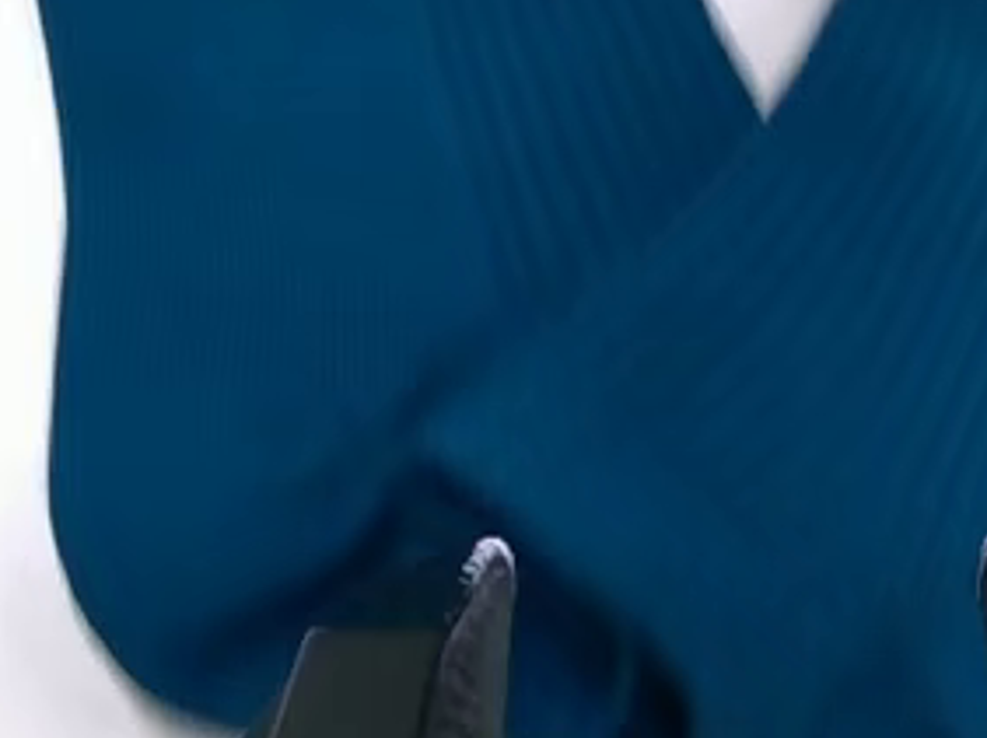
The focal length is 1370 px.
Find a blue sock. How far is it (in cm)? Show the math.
Location: (386, 61)
Edge pixels: (64, 168), (742, 94)
Size in the image = sqrt((742 - 64)**2 + (168 - 94)**2) = 682 px
Actual size ~ 7.7 cm
Distance from the camera = focal length * actual size / size in the image = 1370 * 7.7 / 682 = 15.5 cm
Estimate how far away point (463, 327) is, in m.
0.141
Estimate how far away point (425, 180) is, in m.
0.148
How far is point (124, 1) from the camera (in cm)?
14.9
